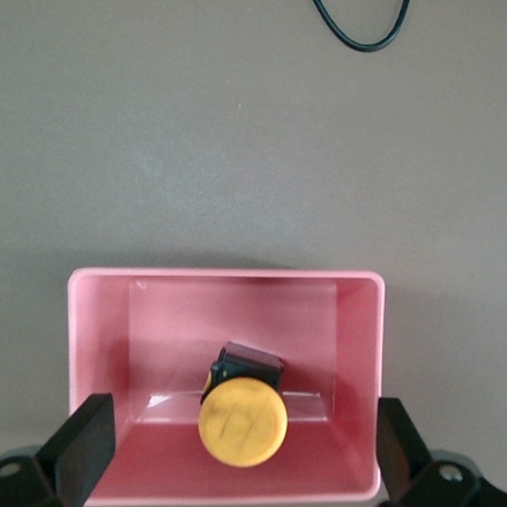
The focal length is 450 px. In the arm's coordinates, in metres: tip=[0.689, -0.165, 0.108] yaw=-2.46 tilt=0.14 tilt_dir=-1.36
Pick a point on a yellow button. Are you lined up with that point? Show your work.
Yellow button: at (241, 420)
Going straight down, the gripper lands at: (249, 380)
Error right in the picture ≈ -0.003 m
Error up in the picture ≈ -0.017 m
Picture right, in the arm's axes = (cos(yaw), sin(yaw)) = (cos(-2.46), sin(-2.46)) = (-0.777, -0.630)
Picture up, in the arm's axes = (-sin(yaw), cos(yaw)) = (0.630, -0.777)
Move = error right * picture right + error up * picture up = -0.003 * (-0.777, -0.630) + (-0.017) * (0.630, -0.777) = (-0.008, 0.015) m
New position = tip + move = (0.689, -0.165) + (-0.008, 0.015) = (0.681, -0.150) m
Distance to move = sqrt((-0.008)^2 + 0.015^2) = 0.017 m
Lined up (within 0.02 m)? 0.017 < 0.02, so yes
